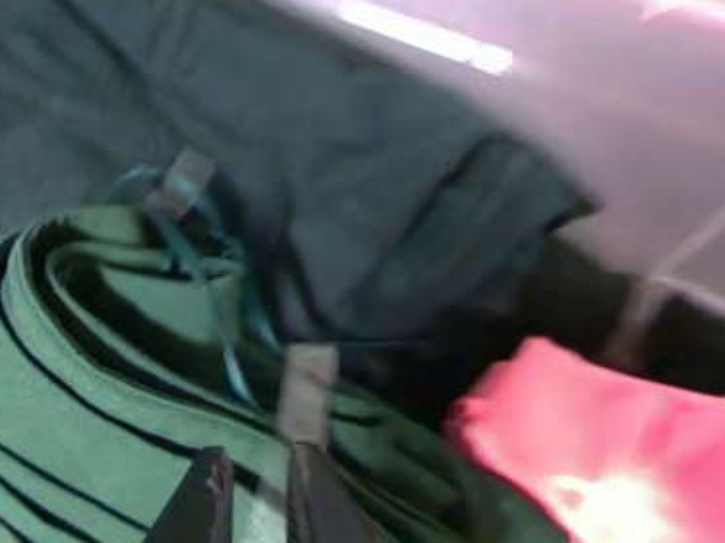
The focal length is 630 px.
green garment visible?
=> Yes.
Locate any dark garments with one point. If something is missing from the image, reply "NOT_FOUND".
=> [225, 113]
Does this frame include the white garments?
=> No.
